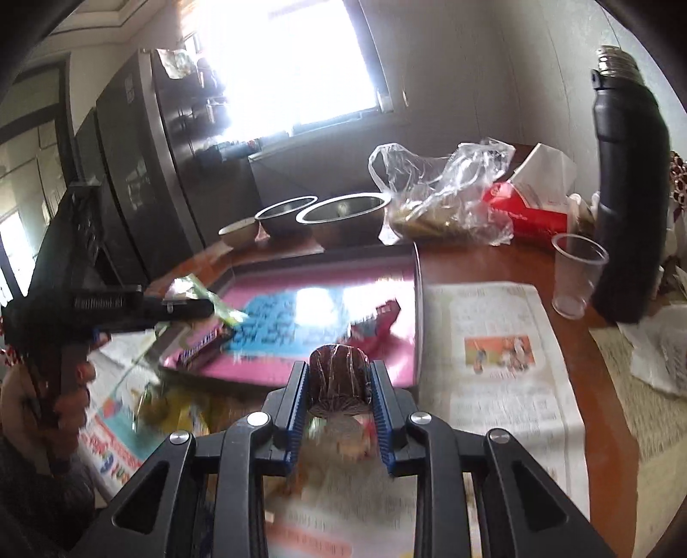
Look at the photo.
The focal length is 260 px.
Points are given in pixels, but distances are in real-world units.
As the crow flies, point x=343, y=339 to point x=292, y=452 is 14.4 cm.
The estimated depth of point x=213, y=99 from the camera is 86.0 cm.
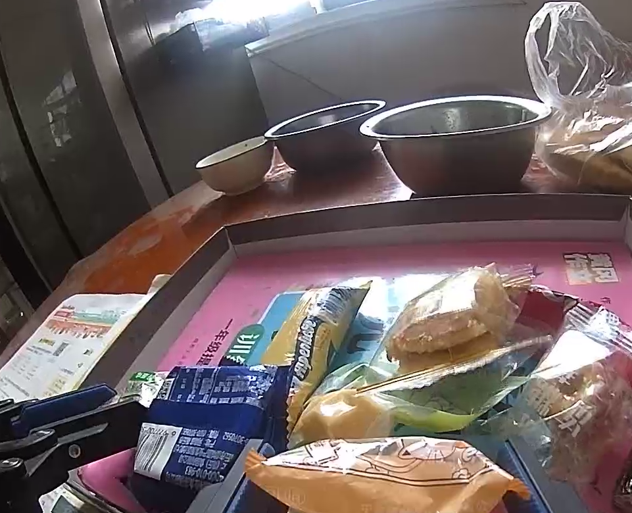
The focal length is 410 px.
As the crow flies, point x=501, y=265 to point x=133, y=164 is 92.8 cm.
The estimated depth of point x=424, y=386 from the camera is 12.5 cm.
